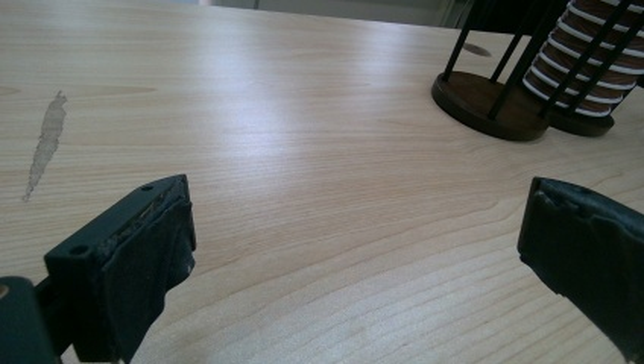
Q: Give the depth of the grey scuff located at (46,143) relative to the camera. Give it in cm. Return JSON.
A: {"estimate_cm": 16.7}
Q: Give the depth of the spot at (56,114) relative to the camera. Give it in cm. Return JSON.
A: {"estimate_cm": 18.4}
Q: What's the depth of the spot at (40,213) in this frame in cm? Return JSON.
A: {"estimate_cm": 13.7}
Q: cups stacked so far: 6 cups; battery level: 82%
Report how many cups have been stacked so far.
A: 6 cups
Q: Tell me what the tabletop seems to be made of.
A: light wood or wood laminate
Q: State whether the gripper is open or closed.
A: open
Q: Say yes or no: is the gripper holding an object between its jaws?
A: no
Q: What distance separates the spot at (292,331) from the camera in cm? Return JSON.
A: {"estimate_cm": 12.2}
